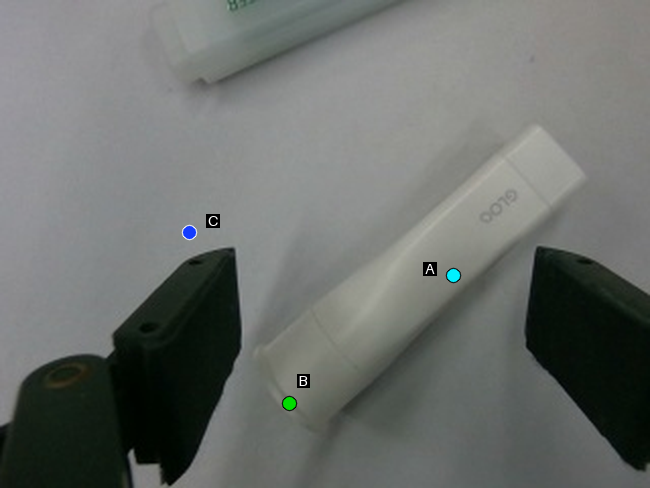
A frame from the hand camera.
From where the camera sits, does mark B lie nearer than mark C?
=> Yep.
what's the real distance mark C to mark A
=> Around 7 cm.
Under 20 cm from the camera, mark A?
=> Yep.
